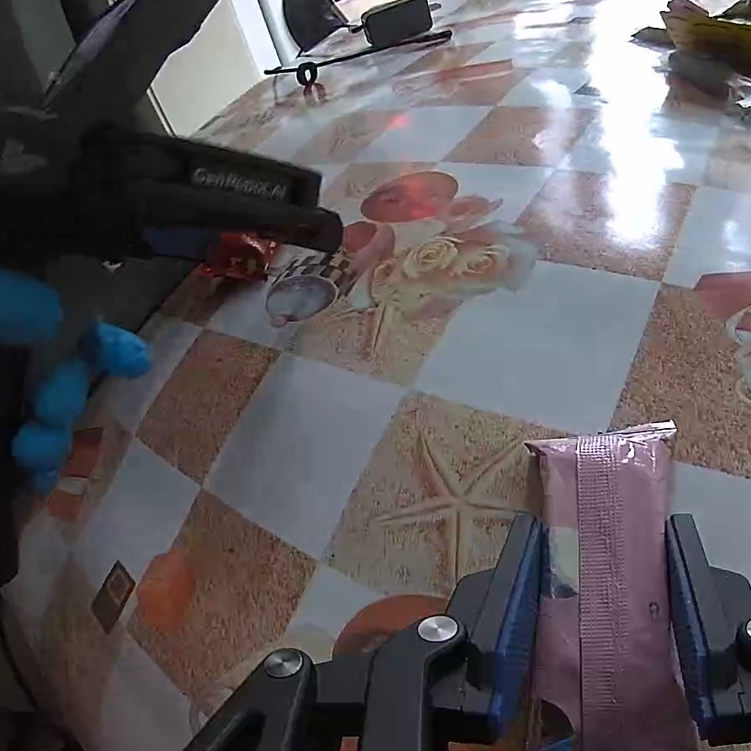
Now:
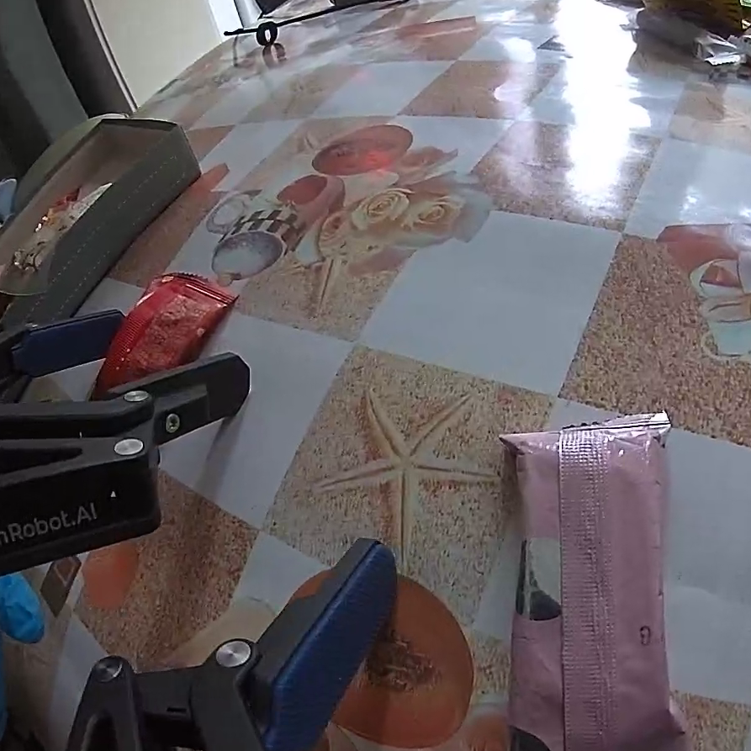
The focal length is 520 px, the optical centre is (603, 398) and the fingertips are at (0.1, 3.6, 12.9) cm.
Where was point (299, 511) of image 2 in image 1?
[357, 544]
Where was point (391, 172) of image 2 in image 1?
[438, 221]
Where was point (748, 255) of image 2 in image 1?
out of view
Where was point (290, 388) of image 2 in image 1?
[345, 429]
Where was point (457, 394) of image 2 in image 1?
[508, 439]
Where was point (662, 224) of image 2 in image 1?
[698, 273]
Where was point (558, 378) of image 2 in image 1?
[604, 423]
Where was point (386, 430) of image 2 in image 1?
[441, 470]
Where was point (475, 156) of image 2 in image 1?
[519, 204]
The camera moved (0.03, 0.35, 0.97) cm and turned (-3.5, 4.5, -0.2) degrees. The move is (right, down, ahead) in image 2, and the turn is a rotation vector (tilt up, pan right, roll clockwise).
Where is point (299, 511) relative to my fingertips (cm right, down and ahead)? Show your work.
Same point in image 1: (357, 544)
Lens distortion: too large to triangulate
Depth ≈ 11.8 cm
Right of the camera ≈ -8.0 cm
Down from the camera ≈ 3.0 cm
Offset = (right, down, depth) - fingertips = (-8.0, 3.0, 11.8) - (0.1, 3.6, 12.9) = (-8.1, -0.6, -1.1) cm
Between the fingers? no
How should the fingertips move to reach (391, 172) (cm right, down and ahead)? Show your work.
Same point in image 1: (438, 221)
Lens distortion: too large to triangulate
Depth ≈ 18.5 cm
Right of the camera ≈ -8.6 cm
Down from the camera ≈ -9.2 cm
Offset = (right, down, depth) - fingertips = (-8.6, -9.2, 18.5) - (0.1, 3.6, 12.9) = (-8.7, -12.8, 5.6) cm
Between the fingers? no
